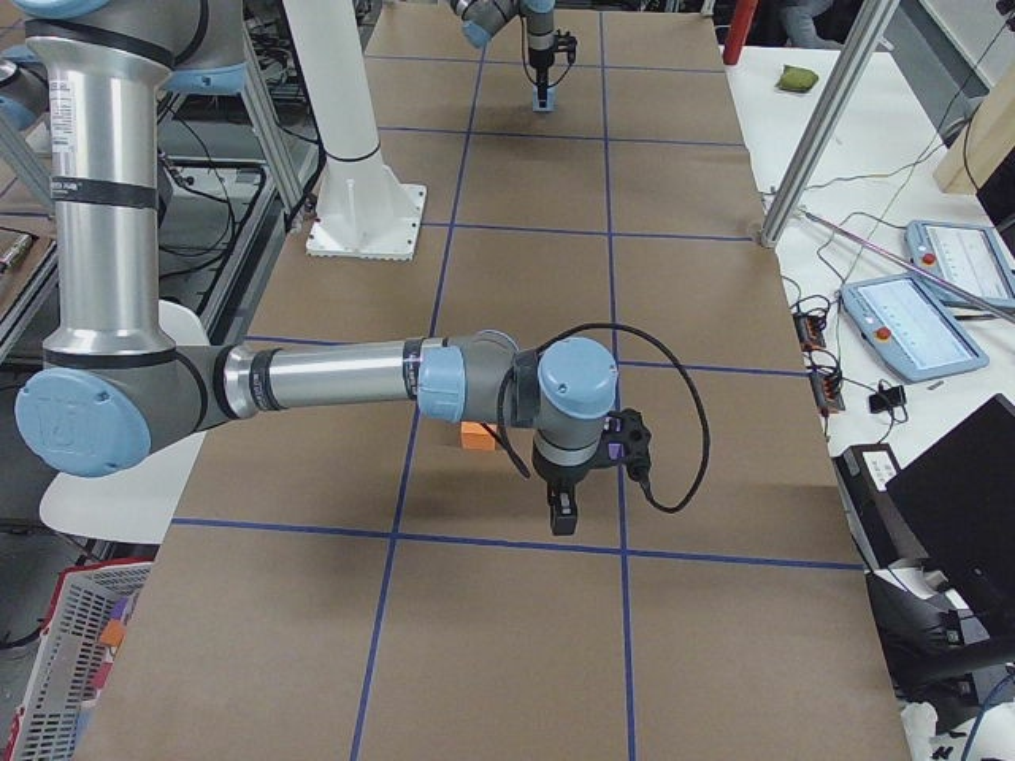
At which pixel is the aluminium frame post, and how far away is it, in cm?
(868, 26), 101.6 cm
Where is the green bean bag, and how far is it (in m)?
(795, 78), 2.016 m
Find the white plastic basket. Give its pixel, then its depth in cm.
(70, 652), 156.5 cm
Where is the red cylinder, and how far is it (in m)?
(739, 24), 2.021 m
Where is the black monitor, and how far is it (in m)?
(942, 623), 0.985 m
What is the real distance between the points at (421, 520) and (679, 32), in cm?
193.9
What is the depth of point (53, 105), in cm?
53.5
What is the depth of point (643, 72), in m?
1.90
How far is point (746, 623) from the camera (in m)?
0.94
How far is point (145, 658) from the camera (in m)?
0.91
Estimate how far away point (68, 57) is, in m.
0.52
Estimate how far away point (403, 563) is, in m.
0.99
